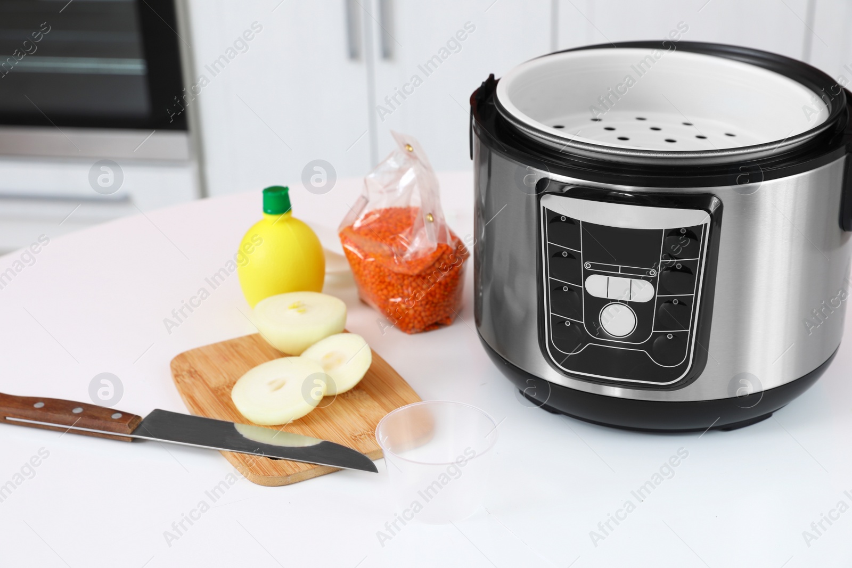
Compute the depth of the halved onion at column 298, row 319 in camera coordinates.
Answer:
approximately 0.965 m
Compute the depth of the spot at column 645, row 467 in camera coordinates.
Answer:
approximately 0.854 m
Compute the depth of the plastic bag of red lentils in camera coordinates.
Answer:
approximately 1.001 m
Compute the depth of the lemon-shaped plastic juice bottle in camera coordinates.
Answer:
approximately 1.021 m
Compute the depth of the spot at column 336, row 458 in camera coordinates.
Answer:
approximately 0.843 m
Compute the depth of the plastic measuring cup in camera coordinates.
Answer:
approximately 0.864 m
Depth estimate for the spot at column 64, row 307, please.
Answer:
approximately 1.053 m
